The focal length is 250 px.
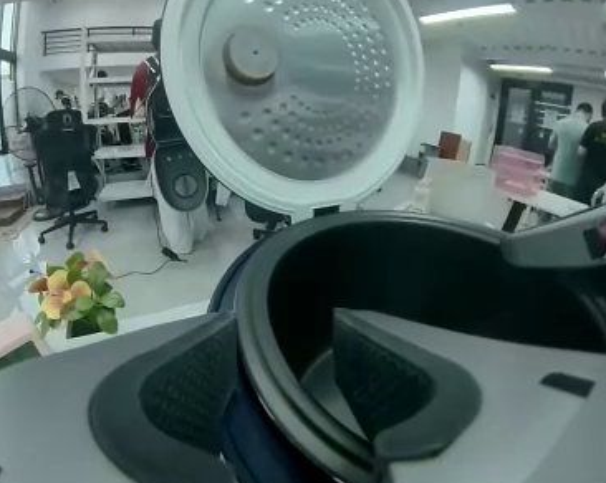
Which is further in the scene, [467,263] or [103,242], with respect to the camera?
[103,242]

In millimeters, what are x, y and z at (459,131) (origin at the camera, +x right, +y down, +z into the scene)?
(3113, -2026, 4164)

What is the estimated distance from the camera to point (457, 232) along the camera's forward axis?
0.577 ft

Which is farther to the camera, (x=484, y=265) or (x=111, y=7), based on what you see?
(x=111, y=7)

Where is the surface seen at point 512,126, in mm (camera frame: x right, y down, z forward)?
(4641, -2271, 4214)

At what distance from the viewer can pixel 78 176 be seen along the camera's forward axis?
5.052ft

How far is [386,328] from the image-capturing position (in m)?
0.08

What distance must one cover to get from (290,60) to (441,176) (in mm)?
1592

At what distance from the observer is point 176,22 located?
0.11 meters

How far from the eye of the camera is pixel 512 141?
4.29m

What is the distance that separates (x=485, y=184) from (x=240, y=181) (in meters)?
1.65

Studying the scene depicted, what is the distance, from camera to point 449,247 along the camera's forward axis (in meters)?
0.18

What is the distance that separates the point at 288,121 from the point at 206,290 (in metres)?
1.54

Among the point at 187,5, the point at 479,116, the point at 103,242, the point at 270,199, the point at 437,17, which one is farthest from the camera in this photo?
the point at 479,116

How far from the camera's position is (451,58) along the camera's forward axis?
11.609 feet

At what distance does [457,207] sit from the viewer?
4.679ft

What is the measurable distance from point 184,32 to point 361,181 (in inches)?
8.04

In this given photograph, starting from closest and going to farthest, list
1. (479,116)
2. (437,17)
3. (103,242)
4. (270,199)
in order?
(270,199), (103,242), (437,17), (479,116)

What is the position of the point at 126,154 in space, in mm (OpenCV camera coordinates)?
(-1929, -890, 2227)

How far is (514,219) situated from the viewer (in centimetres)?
157.7

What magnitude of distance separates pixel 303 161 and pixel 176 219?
1.74 m

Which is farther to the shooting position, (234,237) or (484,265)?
(234,237)

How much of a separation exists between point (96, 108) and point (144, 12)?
228.1 centimetres
